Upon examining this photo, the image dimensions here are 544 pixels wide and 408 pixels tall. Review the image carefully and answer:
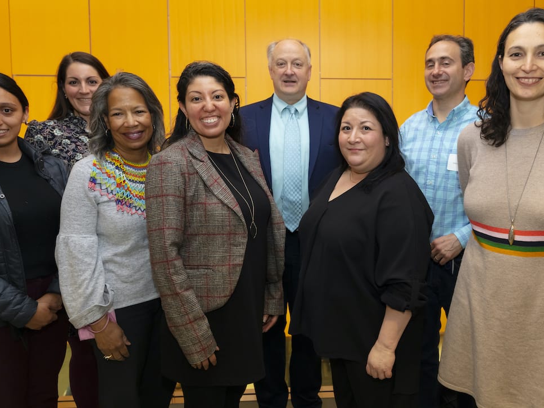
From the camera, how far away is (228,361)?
1.85m

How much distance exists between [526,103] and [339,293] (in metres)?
0.95

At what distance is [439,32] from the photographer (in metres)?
5.35

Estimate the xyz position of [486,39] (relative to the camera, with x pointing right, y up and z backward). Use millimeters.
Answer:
(2403, 1844, -5339)

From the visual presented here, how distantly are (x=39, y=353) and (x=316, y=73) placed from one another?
4101mm

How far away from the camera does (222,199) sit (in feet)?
5.85

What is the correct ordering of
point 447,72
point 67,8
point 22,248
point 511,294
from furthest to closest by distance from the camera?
point 67,8, point 447,72, point 22,248, point 511,294

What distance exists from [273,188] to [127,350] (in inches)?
45.2

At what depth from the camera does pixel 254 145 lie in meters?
2.67

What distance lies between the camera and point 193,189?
177cm

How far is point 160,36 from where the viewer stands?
16.8 ft

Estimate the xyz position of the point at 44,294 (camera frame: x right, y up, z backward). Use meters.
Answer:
(-0.95, -0.38, -2.02)

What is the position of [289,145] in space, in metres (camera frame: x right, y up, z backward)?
(0.10, 0.32, -2.66)

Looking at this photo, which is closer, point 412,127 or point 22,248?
point 22,248

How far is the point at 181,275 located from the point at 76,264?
15.6 inches

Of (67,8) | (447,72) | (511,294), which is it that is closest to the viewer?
(511,294)

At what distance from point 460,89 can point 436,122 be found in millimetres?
200

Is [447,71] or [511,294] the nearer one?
[511,294]

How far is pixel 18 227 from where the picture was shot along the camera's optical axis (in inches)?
76.2

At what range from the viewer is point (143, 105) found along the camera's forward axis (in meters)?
1.95

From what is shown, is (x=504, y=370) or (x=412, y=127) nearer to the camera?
(x=504, y=370)

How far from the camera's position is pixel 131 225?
1.84m

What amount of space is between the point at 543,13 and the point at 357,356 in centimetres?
137
